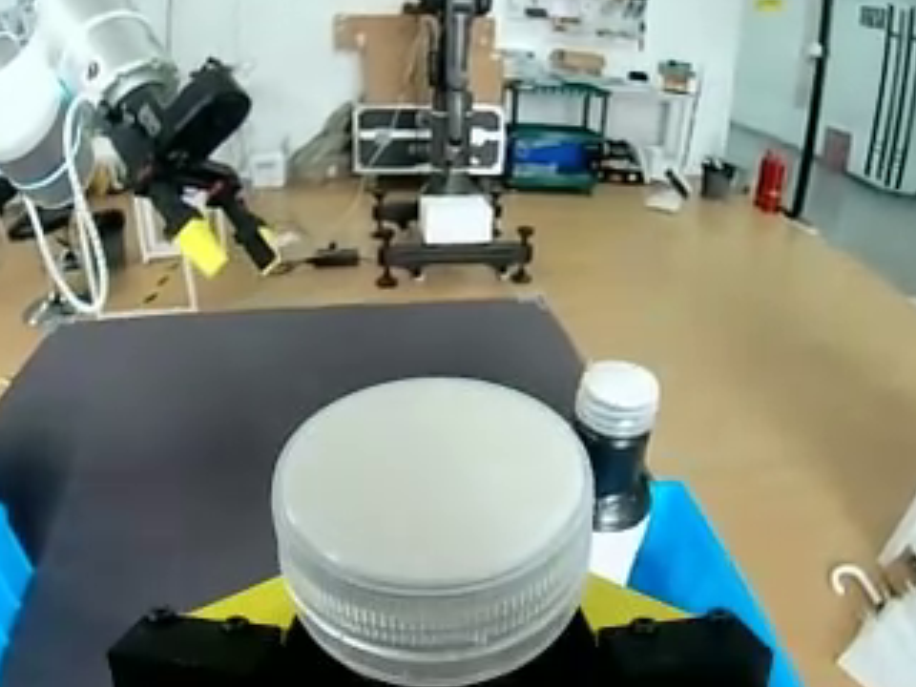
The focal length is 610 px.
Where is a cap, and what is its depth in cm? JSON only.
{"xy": [433, 522], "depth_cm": 7.5}
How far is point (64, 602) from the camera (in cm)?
35.2
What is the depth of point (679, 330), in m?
2.446
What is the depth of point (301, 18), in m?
3.693
